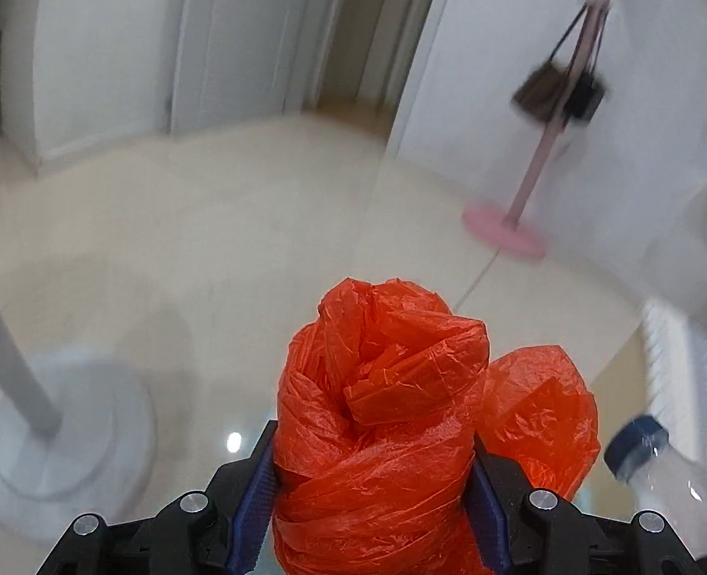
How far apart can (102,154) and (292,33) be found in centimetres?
117.8

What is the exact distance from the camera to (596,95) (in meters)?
0.983

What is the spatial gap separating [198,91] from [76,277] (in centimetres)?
116.3

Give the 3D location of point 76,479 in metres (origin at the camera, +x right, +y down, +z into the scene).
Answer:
(-0.411, 0.263, 0.399)

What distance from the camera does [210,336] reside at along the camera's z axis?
0.728 meters

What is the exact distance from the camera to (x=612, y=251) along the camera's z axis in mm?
1376

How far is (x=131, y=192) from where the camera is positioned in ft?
3.641

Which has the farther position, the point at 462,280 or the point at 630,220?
the point at 630,220

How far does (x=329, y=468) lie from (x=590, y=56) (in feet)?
4.793

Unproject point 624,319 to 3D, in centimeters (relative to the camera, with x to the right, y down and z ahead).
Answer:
(102.7, 9.4, 119.4)

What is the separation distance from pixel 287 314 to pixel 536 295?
31.37 inches

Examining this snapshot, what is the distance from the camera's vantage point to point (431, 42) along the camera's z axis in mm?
1455

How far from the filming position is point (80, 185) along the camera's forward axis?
1.105 meters

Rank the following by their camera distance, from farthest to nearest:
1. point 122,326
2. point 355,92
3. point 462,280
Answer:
point 355,92, point 462,280, point 122,326

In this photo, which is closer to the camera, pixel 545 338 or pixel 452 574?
pixel 452 574

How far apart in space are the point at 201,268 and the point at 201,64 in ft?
3.846

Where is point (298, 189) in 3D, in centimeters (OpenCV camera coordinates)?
(-19.5, -34.8, 132.5)

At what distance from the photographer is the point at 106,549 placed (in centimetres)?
5.1

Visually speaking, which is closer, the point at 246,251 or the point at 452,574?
the point at 452,574

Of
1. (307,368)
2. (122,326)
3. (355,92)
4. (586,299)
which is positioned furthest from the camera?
(355,92)

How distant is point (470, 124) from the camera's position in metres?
1.540

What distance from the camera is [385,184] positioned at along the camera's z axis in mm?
1526

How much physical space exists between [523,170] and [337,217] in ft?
2.856
